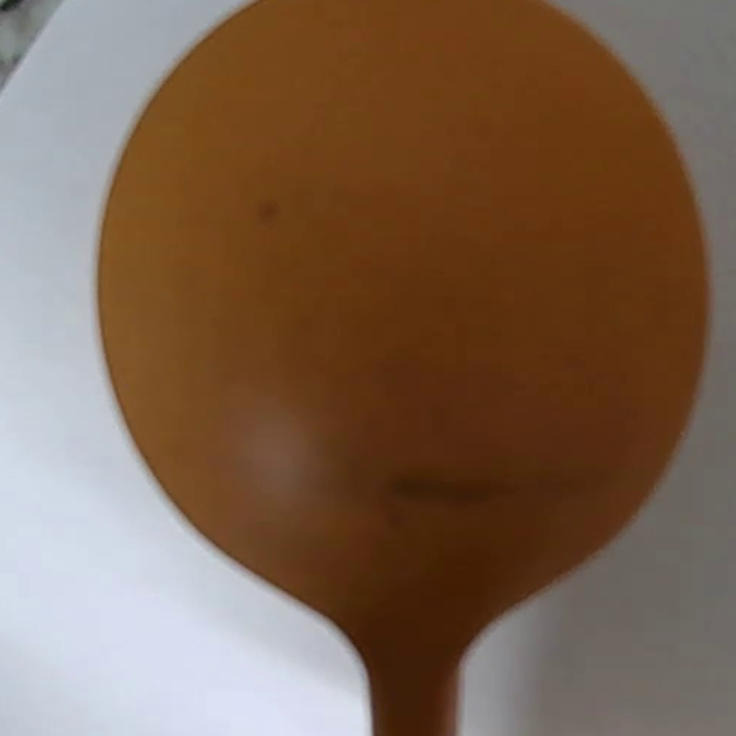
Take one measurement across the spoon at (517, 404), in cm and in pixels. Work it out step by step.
Real span ~ 3.8 cm
Opposite edges: (217, 547), (707, 315)
Span in pixels = sqrt((707 - 217)**2 + (547 - 315)**2) = 542 px
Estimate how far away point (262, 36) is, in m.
0.066
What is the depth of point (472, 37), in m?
0.064
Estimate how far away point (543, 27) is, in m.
0.065
